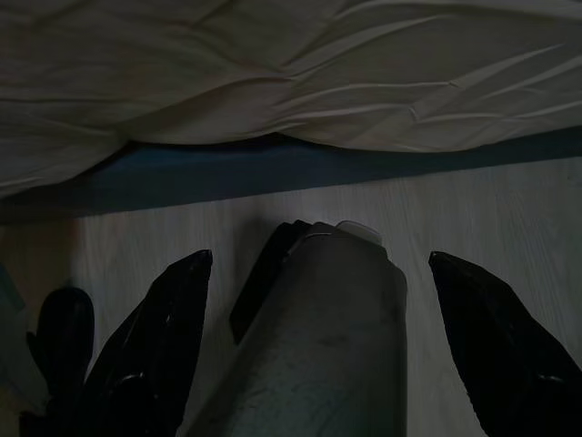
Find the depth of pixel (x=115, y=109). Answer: approximately 208 mm
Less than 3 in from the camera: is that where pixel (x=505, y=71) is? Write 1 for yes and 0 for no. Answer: 0
